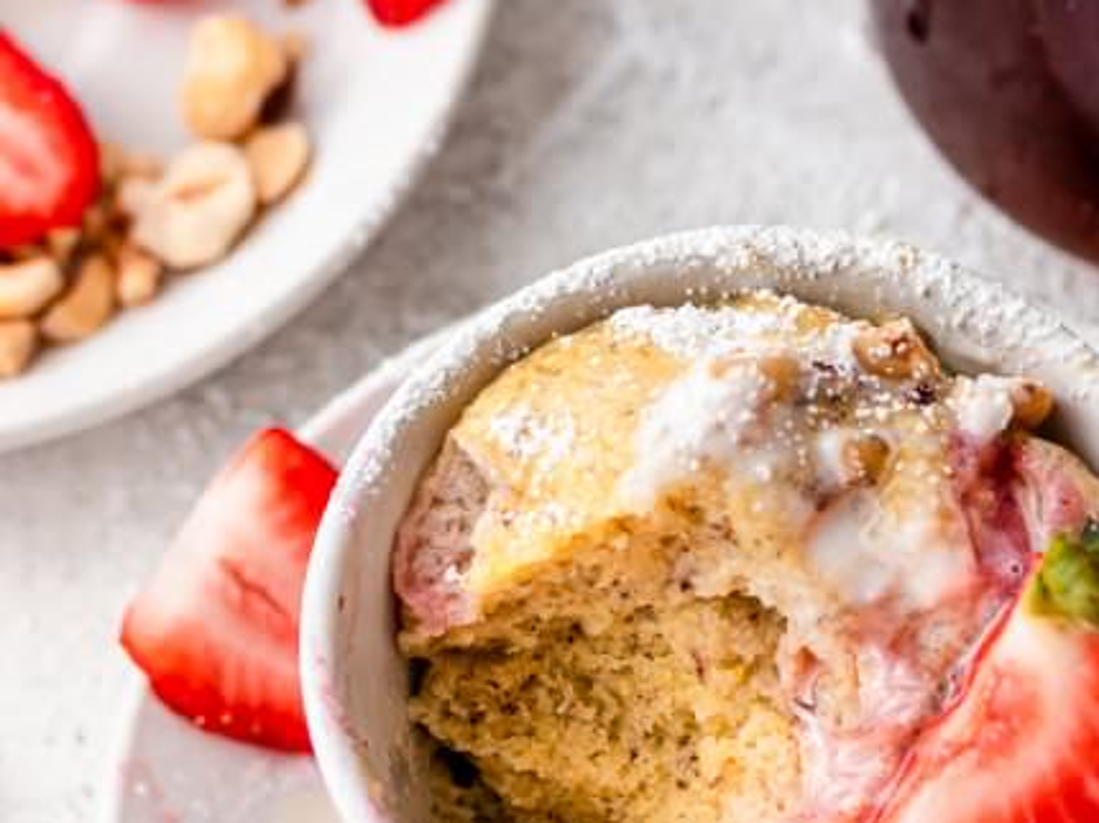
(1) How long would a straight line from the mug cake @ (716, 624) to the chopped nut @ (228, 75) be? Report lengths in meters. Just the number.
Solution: 0.157
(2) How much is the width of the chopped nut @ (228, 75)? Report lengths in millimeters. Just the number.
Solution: 12
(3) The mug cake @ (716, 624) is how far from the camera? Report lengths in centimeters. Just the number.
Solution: 39.7
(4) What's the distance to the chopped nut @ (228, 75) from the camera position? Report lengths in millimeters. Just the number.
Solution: 520
